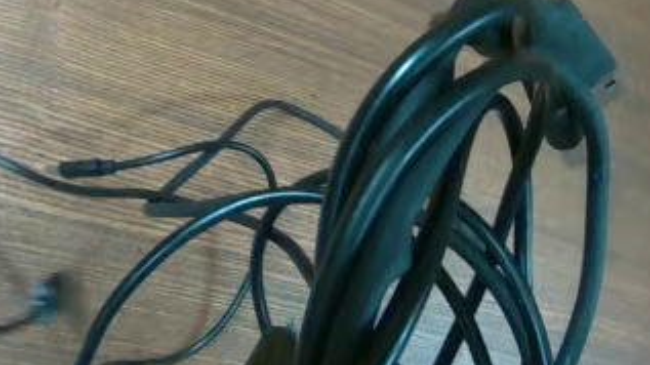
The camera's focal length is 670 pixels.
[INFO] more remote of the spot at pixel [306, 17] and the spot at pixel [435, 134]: The spot at pixel [306, 17]
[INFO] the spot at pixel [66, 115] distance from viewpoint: 280 millimetres
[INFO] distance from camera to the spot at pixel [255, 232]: 313 millimetres
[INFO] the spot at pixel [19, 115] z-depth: 272 millimetres
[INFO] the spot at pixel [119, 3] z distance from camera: 294 millimetres
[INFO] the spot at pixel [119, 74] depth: 292 millimetres
